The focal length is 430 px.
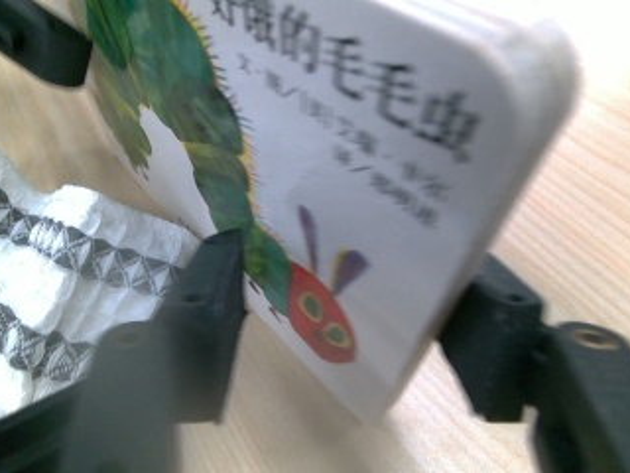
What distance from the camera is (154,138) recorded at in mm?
147

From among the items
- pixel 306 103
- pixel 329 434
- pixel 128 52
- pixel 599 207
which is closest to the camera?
pixel 306 103

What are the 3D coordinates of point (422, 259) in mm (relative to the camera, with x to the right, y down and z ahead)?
(16, 3, 66)

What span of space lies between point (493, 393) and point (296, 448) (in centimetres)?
7.7

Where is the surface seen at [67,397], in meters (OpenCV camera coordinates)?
(-0.038, 0.025, 0.064)

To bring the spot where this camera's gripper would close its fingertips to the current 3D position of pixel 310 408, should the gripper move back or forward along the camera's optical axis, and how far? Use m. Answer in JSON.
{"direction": "forward", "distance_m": 0.029}

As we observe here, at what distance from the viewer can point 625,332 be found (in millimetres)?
157

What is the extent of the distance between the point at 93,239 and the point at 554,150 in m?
0.212

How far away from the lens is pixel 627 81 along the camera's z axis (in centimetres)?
24.5

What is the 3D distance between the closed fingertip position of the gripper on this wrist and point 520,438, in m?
0.085

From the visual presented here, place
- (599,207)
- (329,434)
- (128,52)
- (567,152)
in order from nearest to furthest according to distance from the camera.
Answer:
(128,52) < (329,434) < (599,207) < (567,152)

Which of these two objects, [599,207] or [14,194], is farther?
[599,207]

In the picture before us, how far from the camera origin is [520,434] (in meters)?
0.137

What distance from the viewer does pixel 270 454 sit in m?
0.133

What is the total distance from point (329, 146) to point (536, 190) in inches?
6.46

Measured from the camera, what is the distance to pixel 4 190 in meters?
0.168

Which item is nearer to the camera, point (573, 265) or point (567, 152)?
point (573, 265)

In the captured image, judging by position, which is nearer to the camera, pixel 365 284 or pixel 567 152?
pixel 365 284

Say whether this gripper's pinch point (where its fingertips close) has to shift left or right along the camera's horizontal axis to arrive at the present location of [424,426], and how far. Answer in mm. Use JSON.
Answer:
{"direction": "right", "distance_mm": 31}

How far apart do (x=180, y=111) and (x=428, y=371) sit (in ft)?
0.376

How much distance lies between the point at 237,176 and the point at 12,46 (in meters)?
0.104

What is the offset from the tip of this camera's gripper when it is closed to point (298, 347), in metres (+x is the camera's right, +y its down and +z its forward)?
(-0.010, 0.030, 0.035)

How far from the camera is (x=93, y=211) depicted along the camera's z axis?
6.02 inches

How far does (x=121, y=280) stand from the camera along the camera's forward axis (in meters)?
0.158

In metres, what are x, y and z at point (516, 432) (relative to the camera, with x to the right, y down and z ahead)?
(0.064, 0.062, 0.137)

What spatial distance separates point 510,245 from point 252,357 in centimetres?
11.4

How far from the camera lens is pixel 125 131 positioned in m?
0.176
